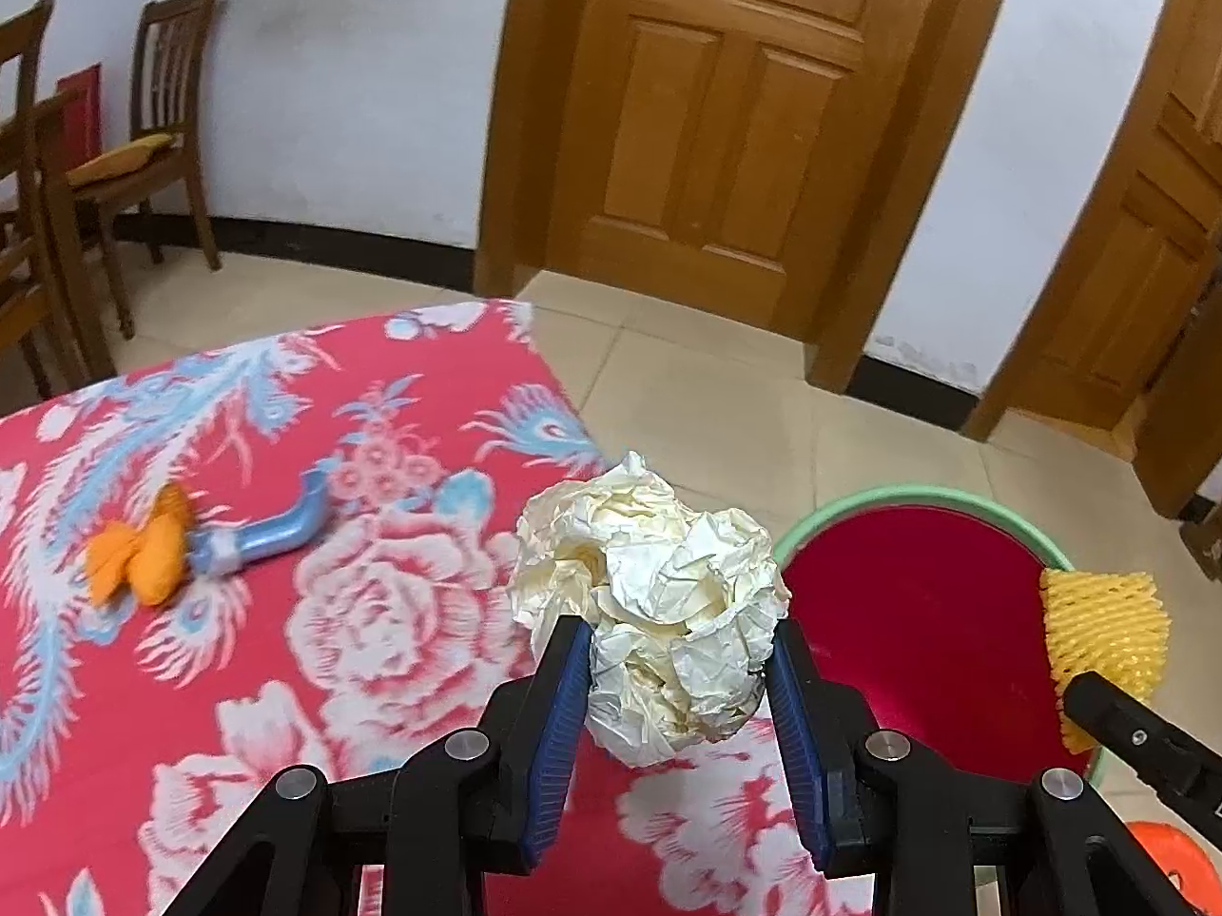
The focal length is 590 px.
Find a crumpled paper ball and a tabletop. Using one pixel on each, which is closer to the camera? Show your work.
Crumpled paper ball: at (660, 602), depth ≈ 11.1 cm
Tabletop: at (337, 650), depth ≈ 19.2 cm
Comparison: 11.1 < 19.2
Answer: crumpled paper ball
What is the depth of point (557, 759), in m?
0.083
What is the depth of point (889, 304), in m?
1.272
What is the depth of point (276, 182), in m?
1.213
